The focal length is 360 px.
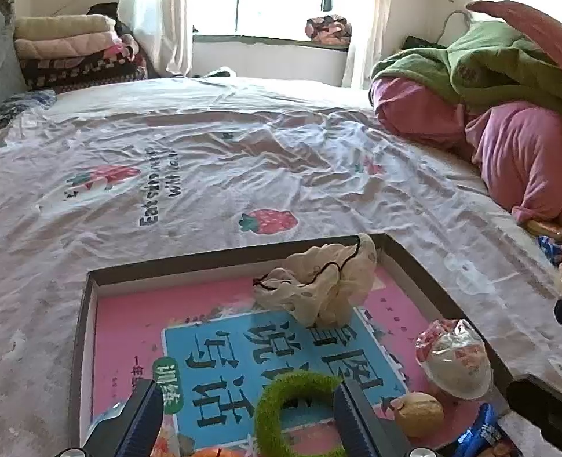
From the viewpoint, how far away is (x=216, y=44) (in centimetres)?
251.2

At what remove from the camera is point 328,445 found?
0.197 metres

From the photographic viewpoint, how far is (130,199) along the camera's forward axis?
45.4 cm

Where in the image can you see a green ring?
[304,430]

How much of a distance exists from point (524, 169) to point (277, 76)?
251.9 cm

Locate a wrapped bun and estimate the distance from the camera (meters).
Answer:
[458,361], 0.207 meters

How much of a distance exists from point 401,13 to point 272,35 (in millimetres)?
1185

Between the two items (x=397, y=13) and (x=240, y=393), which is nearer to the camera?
(x=240, y=393)

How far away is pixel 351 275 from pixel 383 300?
2.82 inches

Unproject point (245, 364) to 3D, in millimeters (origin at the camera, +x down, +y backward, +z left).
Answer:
(100, -251, 26)

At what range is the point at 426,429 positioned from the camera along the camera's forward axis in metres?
0.190

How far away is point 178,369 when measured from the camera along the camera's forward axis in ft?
0.793

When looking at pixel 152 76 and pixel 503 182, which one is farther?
pixel 152 76

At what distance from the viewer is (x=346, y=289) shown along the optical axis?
274mm

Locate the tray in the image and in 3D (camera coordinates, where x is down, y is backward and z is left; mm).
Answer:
(81, 326), at (70, -235, 152)

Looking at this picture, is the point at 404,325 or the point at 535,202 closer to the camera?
the point at 404,325

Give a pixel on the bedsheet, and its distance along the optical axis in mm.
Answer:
(37, 221), 383 mm

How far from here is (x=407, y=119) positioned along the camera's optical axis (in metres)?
0.902

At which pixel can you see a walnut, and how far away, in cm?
(418, 413), 19.3 cm

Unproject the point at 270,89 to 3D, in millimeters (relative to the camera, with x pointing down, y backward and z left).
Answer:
(-546, -1328, 33)

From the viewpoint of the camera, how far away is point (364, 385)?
241mm

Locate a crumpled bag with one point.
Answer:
(316, 285)

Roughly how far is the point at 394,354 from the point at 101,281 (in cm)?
26.4
